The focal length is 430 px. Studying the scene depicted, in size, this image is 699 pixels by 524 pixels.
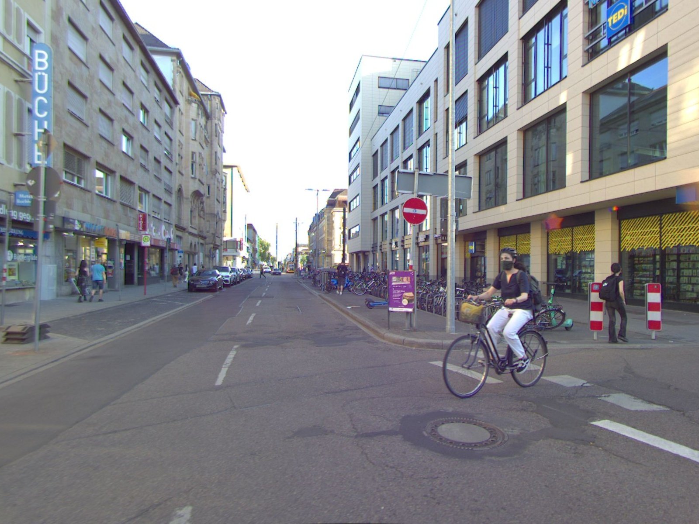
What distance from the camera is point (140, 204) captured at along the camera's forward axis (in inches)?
1325

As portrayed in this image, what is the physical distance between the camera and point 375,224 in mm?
61787

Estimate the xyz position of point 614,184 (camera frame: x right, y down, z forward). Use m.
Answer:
(9.23, -2.59, 14.82)

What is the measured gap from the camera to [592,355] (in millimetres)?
7564

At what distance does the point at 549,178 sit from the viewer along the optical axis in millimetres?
53097

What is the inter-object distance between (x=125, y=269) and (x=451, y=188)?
2708 cm

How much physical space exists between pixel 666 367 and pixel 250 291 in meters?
22.0

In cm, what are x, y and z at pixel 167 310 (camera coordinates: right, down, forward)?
(-676, 171, 1604)

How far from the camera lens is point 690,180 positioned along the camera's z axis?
12.1 m

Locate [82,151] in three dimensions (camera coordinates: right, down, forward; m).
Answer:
(-13.64, -5.41, 22.23)

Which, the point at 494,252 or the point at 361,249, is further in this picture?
the point at 361,249

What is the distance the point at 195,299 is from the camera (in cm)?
2119

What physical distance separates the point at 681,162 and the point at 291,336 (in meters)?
12.1

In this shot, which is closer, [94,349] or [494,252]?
[94,349]

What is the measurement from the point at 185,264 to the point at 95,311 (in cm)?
3188

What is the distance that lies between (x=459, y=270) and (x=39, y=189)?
2702 cm

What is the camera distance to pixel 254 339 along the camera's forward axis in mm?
9394

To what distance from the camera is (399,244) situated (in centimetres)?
4627

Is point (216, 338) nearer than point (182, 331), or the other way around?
point (216, 338)

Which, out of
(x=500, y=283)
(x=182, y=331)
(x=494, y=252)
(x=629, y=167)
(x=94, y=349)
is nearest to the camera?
(x=500, y=283)

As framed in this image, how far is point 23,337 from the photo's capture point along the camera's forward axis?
28.6ft

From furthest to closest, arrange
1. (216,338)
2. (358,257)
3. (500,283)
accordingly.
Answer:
(358,257)
(216,338)
(500,283)

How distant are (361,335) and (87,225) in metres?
18.0
